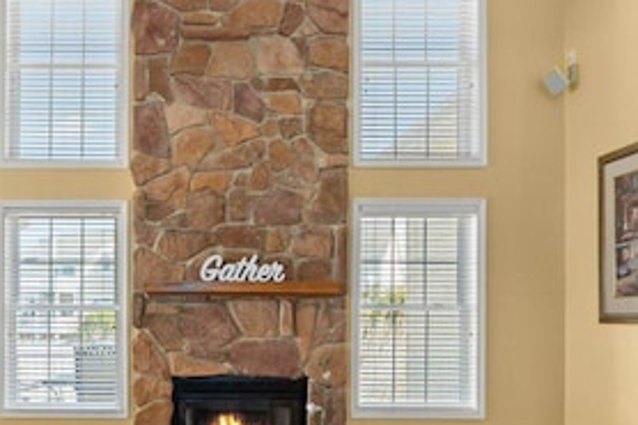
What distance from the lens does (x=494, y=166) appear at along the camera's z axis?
5.69m

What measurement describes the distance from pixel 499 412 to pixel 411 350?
807 mm

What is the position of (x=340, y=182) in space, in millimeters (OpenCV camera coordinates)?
(121, -203, 5326)

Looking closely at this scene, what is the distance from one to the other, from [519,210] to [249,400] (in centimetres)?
258

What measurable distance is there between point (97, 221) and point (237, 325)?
139cm

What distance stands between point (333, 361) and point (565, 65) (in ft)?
9.49

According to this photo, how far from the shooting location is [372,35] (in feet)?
18.9

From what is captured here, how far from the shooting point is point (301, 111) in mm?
5342

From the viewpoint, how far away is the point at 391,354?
534 cm

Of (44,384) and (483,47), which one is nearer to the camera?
(44,384)

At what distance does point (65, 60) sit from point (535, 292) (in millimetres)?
4122

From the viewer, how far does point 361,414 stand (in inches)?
204

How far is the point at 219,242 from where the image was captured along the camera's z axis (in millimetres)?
5026

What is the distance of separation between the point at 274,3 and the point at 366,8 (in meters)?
0.78

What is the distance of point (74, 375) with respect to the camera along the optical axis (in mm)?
4813

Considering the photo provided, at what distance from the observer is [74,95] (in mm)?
5171

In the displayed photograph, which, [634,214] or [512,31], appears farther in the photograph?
[512,31]

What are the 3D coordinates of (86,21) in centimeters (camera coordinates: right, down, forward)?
(-188, -152, 529)

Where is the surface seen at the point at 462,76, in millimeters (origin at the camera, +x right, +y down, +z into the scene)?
(1043, -1013, 5829)

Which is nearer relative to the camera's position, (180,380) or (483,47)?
(180,380)

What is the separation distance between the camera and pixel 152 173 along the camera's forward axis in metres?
4.98
